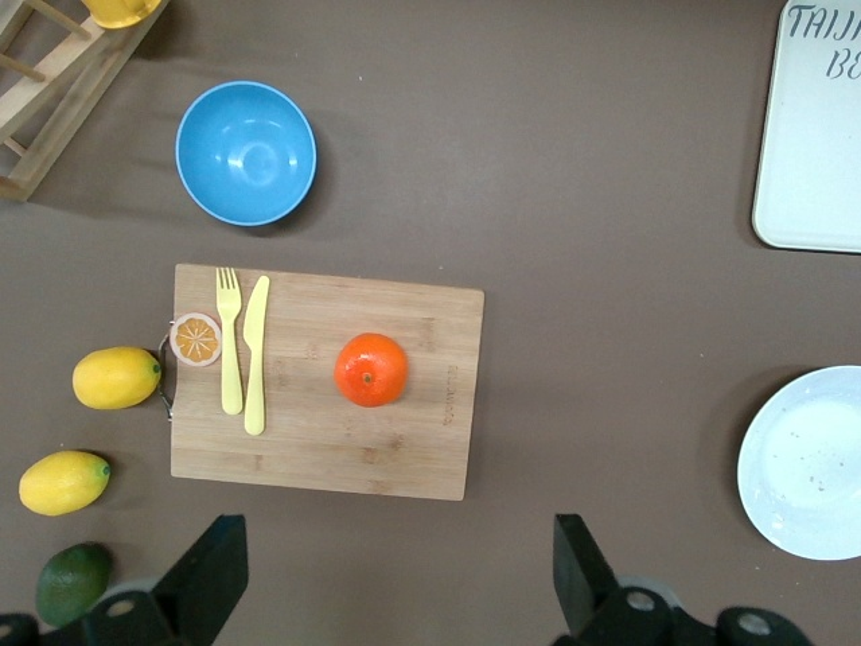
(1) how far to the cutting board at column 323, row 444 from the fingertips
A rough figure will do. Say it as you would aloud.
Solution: forty-three centimetres
